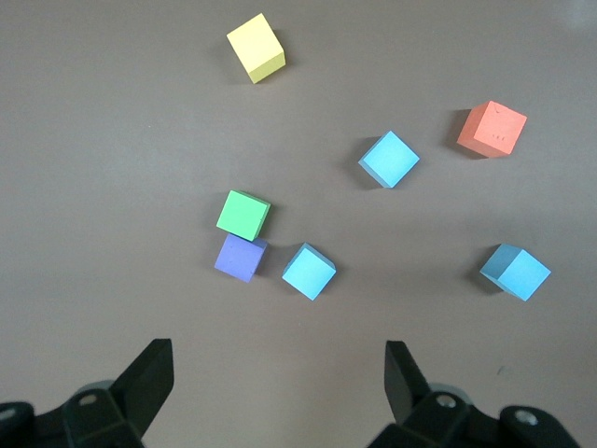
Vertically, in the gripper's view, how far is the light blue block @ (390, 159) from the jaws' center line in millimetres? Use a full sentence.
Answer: Looking through the wrist camera, the vertical separation between the gripper's forward line and the light blue block @ (390, 159) is 132 millimeters up.
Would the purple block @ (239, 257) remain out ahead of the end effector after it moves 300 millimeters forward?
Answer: yes
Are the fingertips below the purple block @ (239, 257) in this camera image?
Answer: Yes.
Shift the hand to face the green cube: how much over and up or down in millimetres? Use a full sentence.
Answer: Lining the jaws up with the green cube requires a translation of 78 millimeters to the left and 48 millimeters up.
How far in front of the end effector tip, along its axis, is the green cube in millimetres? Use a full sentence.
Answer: Along the gripper's pointing direction, the green cube lies ahead of the fingertips by 391 millimeters.
